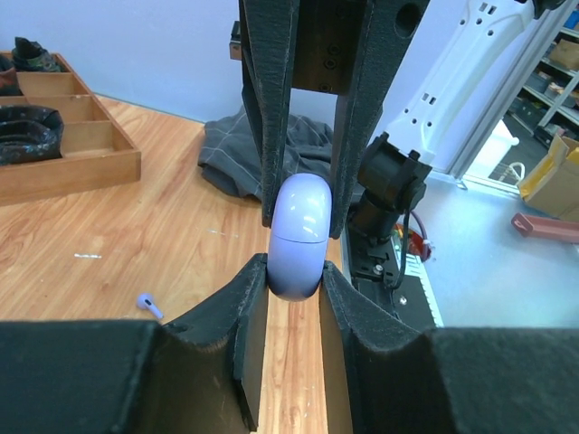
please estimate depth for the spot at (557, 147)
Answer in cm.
73.2 cm

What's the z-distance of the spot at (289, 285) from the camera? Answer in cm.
12.0 cm

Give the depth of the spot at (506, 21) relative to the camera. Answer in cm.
36.9 cm

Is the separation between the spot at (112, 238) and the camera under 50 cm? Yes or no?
yes

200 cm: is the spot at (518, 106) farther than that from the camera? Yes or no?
yes

